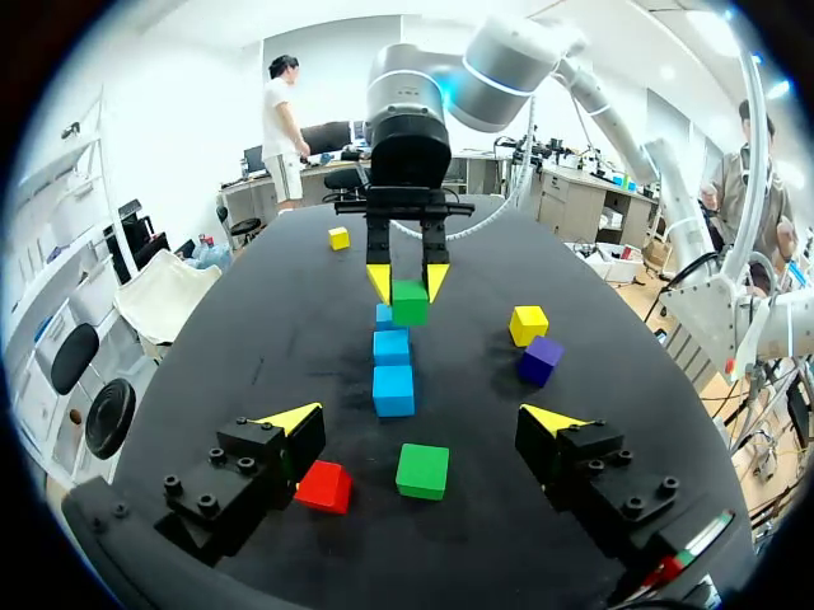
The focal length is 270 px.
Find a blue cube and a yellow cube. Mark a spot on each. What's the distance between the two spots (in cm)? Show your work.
Blue cube: pixel (394, 400), depth ≈ 19.5 cm
Yellow cube: pixel (529, 323), depth ≈ 25.2 cm
Offset in the image plane ≈ 14.0 cm
Depth offset = 25.2 - 19.5 = 5.7 cm
Straight-line distance = √(offset in the image plane² + depth offset²) = √(14.0² + 5.7²) = 15.1 cm
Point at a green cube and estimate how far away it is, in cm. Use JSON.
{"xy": [422, 464], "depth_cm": 14.8}
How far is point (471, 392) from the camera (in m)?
0.227
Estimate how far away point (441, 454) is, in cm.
15.4
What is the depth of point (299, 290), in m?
0.360
